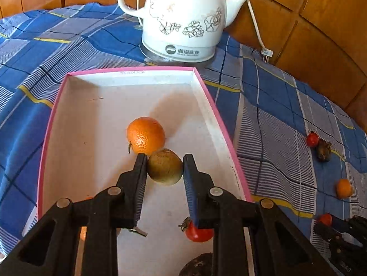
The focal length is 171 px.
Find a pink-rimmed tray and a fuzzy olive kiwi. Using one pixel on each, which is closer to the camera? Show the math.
Pink-rimmed tray: pixel (220, 126), depth ≈ 18.2 cm
Fuzzy olive kiwi: pixel (165, 167), depth ≈ 11.1 cm
Comparison: 11.1 < 18.2
Closer: fuzzy olive kiwi
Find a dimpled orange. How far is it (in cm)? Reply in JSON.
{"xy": [146, 135], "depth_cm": 15.5}
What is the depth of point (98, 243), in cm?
4.6
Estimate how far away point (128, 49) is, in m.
0.307
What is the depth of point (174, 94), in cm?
23.9
